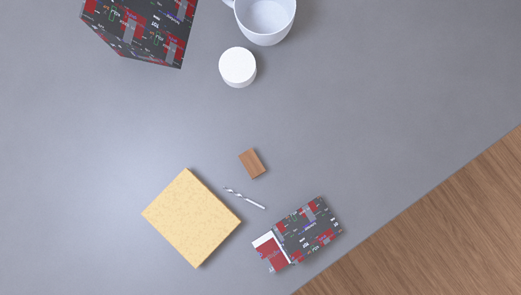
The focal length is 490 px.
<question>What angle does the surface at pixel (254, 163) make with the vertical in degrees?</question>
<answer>Around 90 degrees.</answer>
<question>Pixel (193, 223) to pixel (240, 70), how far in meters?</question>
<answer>Around 0.216 m.</answer>
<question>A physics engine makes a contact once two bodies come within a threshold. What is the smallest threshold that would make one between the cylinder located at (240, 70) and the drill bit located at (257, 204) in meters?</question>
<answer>Around 0.141 m.</answer>
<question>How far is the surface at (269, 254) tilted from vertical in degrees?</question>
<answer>Around 90 degrees.</answer>
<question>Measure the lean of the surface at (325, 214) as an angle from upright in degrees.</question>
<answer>Around 71 degrees.</answer>
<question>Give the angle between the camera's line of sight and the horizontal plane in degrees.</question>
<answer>Around 83 degrees.</answer>
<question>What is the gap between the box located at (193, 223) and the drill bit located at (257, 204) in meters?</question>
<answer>Around 0.013 m.</answer>
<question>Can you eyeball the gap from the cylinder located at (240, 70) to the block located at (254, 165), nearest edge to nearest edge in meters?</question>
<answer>Around 0.088 m.</answer>
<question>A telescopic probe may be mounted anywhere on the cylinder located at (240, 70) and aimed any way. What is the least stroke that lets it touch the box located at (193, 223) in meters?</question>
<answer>Around 0.131 m.</answer>
